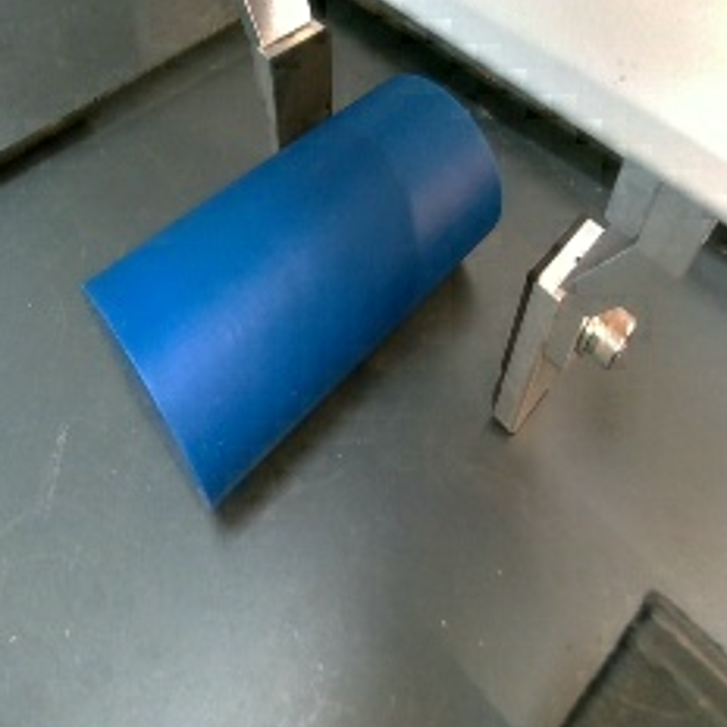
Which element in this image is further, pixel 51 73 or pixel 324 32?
pixel 51 73

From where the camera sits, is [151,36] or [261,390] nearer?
[261,390]

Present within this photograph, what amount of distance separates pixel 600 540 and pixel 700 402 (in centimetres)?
4.9

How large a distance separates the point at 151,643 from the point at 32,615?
27 mm

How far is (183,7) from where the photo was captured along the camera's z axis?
0.20 m

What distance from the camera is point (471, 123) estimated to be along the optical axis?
0.442ft

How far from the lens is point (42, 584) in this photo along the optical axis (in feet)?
0.35

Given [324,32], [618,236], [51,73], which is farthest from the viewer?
[51,73]

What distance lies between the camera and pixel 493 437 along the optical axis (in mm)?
129

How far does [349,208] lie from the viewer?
118 millimetres

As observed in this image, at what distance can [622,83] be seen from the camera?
0.07 meters

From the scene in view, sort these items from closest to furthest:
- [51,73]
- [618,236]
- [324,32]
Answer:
[618,236] < [324,32] < [51,73]

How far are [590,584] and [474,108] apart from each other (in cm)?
14.6

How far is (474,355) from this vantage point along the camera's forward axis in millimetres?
141

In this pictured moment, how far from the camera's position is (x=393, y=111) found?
134 millimetres

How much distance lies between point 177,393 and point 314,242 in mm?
40

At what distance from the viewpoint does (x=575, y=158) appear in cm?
18.4

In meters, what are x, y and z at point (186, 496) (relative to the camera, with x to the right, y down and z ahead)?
(-0.043, 0.024, 0.119)

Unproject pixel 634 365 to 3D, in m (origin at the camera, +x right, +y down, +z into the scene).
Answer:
(0.079, 0.000, 0.141)

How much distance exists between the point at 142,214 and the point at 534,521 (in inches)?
5.56

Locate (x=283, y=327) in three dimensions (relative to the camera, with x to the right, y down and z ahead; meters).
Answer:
(-0.017, -0.006, 0.104)

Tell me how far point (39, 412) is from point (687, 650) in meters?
0.15

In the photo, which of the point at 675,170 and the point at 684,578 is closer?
the point at 675,170
